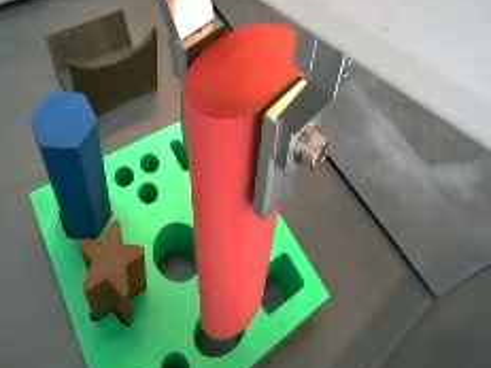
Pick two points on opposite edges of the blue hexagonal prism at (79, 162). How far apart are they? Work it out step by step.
Physical span ≈ 4.1 cm
Edges: (50, 173), (100, 156)
Span in the image = √((100 - 50)² + (173 - 156)²) = 53 px
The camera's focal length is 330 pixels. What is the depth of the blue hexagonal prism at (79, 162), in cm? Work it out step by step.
Depth = focal length · physical span / span in the image = 330 · 4.1 / 53 = 25.5 cm
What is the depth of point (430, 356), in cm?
32.7
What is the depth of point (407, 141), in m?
0.440
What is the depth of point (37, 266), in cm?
36.8
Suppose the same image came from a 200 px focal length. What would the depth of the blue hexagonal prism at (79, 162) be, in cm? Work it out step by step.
Depth = focal length · physical span / span in the image = 200 · 4.1 / 53 = 15.5 cm
